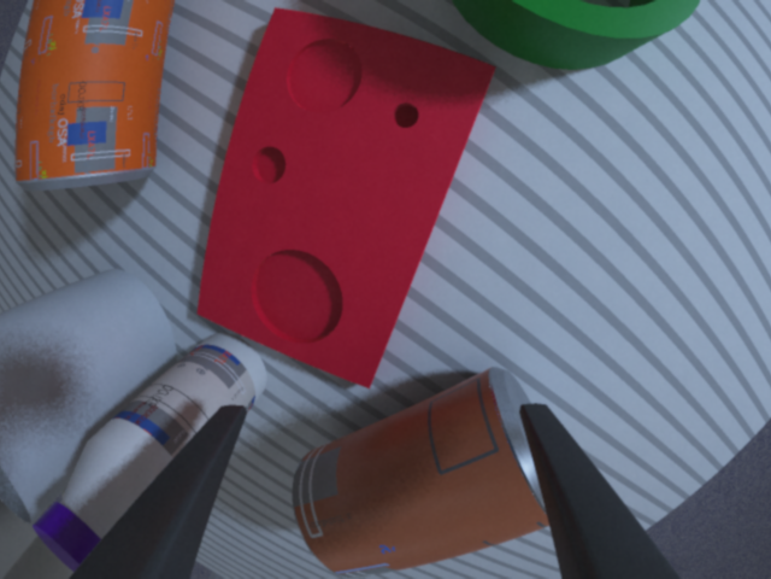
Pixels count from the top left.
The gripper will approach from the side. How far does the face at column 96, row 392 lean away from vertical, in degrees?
2°
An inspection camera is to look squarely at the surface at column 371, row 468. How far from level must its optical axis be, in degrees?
26°
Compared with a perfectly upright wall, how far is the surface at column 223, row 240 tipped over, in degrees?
90°
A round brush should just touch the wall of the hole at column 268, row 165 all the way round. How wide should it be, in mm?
16 millimetres
